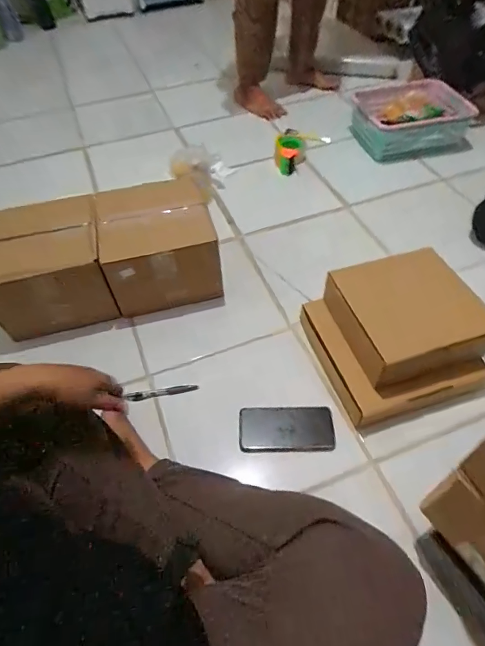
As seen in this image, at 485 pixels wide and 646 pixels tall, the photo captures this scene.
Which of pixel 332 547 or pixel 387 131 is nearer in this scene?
pixel 332 547

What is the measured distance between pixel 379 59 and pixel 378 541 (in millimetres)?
1764

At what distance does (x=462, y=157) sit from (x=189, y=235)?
0.957 metres

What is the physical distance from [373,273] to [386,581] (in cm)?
50.5

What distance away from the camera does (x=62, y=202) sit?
896 millimetres

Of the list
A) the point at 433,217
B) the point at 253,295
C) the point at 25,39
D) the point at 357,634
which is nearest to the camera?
the point at 357,634

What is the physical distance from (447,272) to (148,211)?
588mm

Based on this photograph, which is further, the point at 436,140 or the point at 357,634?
the point at 436,140

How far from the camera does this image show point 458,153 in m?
1.255

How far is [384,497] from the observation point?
25.60 inches

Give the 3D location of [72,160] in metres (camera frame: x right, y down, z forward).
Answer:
(-0.589, -0.562, 1.425)

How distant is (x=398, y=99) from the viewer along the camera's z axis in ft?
4.233

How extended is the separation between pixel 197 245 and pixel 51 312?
32.7cm

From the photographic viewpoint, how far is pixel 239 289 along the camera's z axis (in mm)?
925

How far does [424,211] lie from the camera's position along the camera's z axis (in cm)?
117.7

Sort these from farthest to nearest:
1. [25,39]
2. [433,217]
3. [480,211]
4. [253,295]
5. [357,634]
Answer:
[25,39], [433,217], [480,211], [253,295], [357,634]

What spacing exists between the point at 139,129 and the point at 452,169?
1033mm

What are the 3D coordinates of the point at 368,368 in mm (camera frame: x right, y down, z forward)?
(228, 82, 744)

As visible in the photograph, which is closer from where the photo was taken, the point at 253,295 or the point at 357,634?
the point at 357,634

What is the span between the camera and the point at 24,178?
1.454 meters

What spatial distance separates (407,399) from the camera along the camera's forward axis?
706 mm

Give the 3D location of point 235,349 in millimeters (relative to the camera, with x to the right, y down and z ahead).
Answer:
(-15, 55, 842)

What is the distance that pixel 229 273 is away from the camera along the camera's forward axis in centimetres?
94.4
